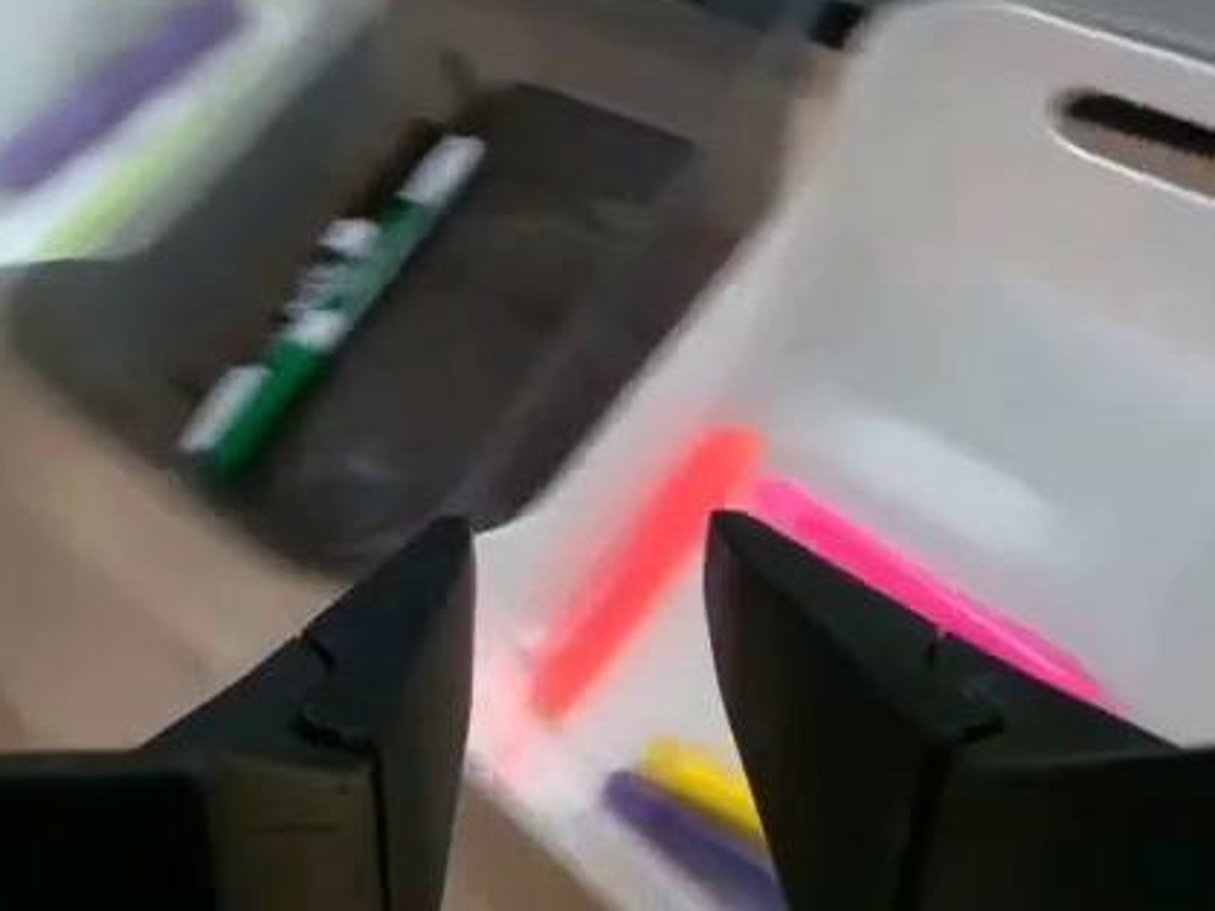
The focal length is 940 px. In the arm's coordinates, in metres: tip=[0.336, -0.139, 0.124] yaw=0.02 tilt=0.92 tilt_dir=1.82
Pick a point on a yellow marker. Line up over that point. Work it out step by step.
Yellow marker: pixel (708, 784)
Going straight down, the gripper lands at: (717, 741)
Gap right in the image ≈ -0.002 m
Gap up in the image ≈ -0.010 m
Image right, in the arm's axes = (cos(yaw), sin(yaw)) = (cos(0.02), sin(0.02)) = (1.000, 0.020)
Image up, in the arm's axes = (-sin(yaw), cos(yaw)) = (-0.020, 1.000)
Move = gap right * image right + gap up * image up = -0.002 * (1.000, 0.020) + (-0.010) * (-0.020, 1.000) = (-0.002, -0.010) m
Target = tip + move = (0.336, -0.139) + (-0.002, -0.010) = (0.334, -0.149) m
Distance to move = sqrt((-0.002)^2 + (-0.010)^2) = 0.010 m
Lined up to begin with (within 0.02 m)? 0.010 < 0.02, so yes
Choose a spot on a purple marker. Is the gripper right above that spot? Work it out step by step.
Purple marker: pixel (76, 123)
Going straight down, the gripper lands at: (717, 741)
Gap right in the image ≈ -0.226 m
Gap up in the image ≈ 0.242 m
Image right, in the arm's axes = (cos(yaw), sin(yaw)) = (cos(0.02), sin(0.02)) = (1.000, 0.020)
Image up, in the arm's axes = (-sin(yaw), cos(yaw)) = (-0.020, 1.000)
Move = gap right * image right + gap up * image up = -0.226 * (1.000, 0.020) + 0.242 * (-0.020, 1.000) = (-0.231, 0.237) m
Target = tip + move = (0.336, -0.139) + (-0.231, 0.237) = (0.105, 0.098) m
Distance to move = sqrt((-0.231)^2 + 0.237^2) = 0.331 m
Lined up (within 0.02 m)? 0.331 >= 0.02, so no
